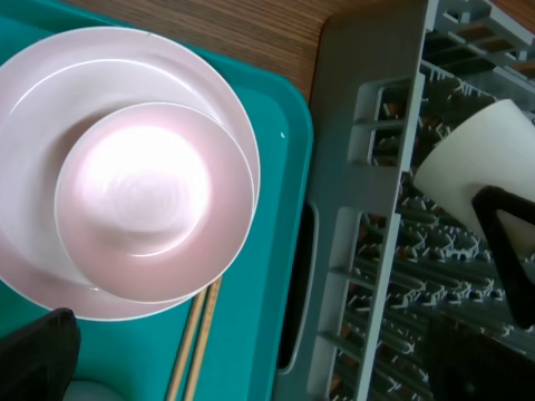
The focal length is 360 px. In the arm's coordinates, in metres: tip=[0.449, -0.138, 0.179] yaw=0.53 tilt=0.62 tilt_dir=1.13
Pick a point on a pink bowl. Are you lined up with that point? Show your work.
Pink bowl: pixel (154, 202)
Spot straight below the gripper: (121, 223)
Error right in the picture ≈ 0.023 m
Error up in the picture ≈ 0.013 m
Picture right, in the arm's axes = (cos(yaw), sin(yaw)) = (cos(0.53), sin(0.53)) = (0.863, 0.506)
Picture up, in the arm's axes = (-sin(yaw), cos(yaw)) = (-0.506, 0.863)
Move = error right · picture right + error up · picture up = 0.023 · (0.863, 0.506) + 0.013 · (-0.506, 0.863) = (0.013, 0.023) m
New position = tip + move = (0.449, -0.138) + (0.013, 0.023) = (0.462, -0.115) m
Distance to move = √(0.013² + 0.023²) = 0.026 m
Lined up (within 0.02 m)? 0.026 ≥ 0.02, so no
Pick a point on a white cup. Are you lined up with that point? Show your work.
White cup: pixel (495, 152)
Spot straight below the gripper: (121, 223)
Error right in the picture ≈ 0.203 m
Error up in the picture ≈ 0.050 m
Picture right, in the arm's axes = (cos(yaw), sin(yaw)) = (cos(0.53), sin(0.53)) = (0.863, 0.506)
Picture up, in the arm's axes = (-sin(yaw), cos(yaw)) = (-0.506, 0.863)
Move = error right · picture right + error up · picture up = 0.203 · (0.863, 0.506) + 0.050 · (-0.506, 0.863) = (0.150, 0.146) m
New position = tip + move = (0.449, -0.138) + (0.150, 0.146) = (0.599, 0.008) m
Distance to move = √(0.150² + 0.146²) = 0.209 m
Lined up (within 0.02 m)? 0.209 ≥ 0.02, so no
